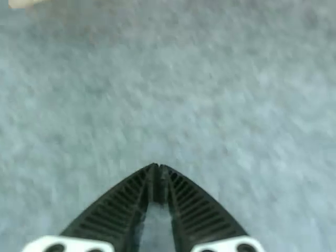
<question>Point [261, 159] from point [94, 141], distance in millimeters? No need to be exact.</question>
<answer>About 88 millimetres apart.</answer>
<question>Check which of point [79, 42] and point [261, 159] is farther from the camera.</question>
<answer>Point [79, 42] lies farther out.</answer>
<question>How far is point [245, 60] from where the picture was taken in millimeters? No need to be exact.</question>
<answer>About 130 millimetres.</answer>
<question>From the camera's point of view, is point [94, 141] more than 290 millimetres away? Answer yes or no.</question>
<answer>no</answer>
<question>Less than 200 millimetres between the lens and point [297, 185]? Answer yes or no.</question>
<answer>yes</answer>
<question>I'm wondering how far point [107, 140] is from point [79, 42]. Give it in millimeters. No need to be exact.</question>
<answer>It comes to 64 millimetres.</answer>
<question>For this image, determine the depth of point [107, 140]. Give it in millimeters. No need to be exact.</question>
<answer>Roughly 129 millimetres.</answer>
